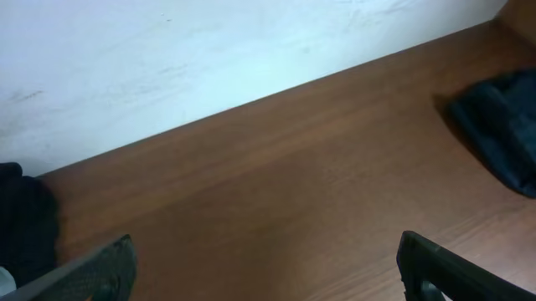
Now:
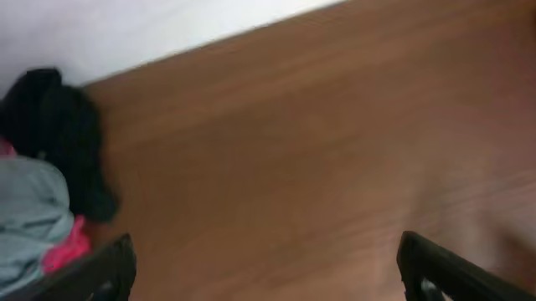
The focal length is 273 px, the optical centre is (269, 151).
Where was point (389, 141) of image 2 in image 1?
[336, 211]
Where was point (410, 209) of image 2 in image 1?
[361, 274]
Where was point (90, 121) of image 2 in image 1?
[47, 213]
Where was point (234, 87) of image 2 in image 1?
[195, 170]
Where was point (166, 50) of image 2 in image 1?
[129, 139]
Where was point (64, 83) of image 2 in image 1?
[24, 174]
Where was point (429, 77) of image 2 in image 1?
[363, 151]
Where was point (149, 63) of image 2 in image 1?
[112, 151]
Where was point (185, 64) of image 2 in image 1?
[147, 151]
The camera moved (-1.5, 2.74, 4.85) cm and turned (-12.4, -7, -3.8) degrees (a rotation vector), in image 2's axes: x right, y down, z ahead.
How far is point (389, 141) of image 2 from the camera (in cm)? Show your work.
In image 1: (336, 211)
Lens distortion: small
Without the rotation = (336, 211) rotated by (12.4, 7, 3.8) degrees = (368, 157)
Disparity in x = 368 - 389 = -21 px
Pixels from centre = 368 - 269 = 99 px
Depth = (focal length * move right - pixels from centre * move ahead) / disparity = (273 * (-1.5) - 99 * 4.85) / (-21) = (-409.5 - 480.15) / (-21) = -889.65 / (-21) = 42.4 cm
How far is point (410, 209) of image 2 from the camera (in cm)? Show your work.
In image 1: (361, 274)
Lens distortion: small
Without the rotation = (361, 274) rotated by (12.4, 7, 3.8) degrees = (385, 219)
Disparity in x = 385 - 410 = -25 px
Pixels from centre = 385 - 269 = 116 px
Depth = (focal length * move right - pixels from centre * move ahead) / disparity = (273 * (-1.5) - 116 * 4.85) / (-25) = (-409.5 - 562.6) / (-25) = -972.1 / (-25) = 38.9 cm
